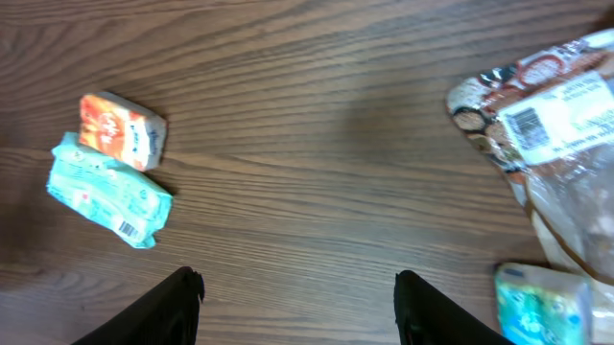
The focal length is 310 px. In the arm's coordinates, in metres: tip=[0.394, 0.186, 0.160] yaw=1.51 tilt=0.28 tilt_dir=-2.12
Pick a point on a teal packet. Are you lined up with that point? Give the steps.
Teal packet: pixel (97, 185)
Spot straight below the gripper: (356, 156)
Error right in the image ≈ -0.246 m
Error up in the image ≈ -0.043 m
Image right, in the arm's axes = (cos(yaw), sin(yaw)) = (cos(1.51), sin(1.51)) = (0.061, 0.998)
Image up, in the arm's axes = (-sin(yaw), cos(yaw)) = (-0.998, 0.061)
Move = error right × image right + error up × image up = -0.246 × (0.061, 0.998) + (-0.043) × (-0.998, 0.061) = (0.028, -0.248) m
Goal = tip + move = (0.394, 0.186) + (0.028, -0.248) = (0.422, -0.062) m
Distance to move = √(0.028² + (-0.248)²) = 0.250 m
Lined up (within 0.02 m)? 0.250 ≥ 0.02, so no
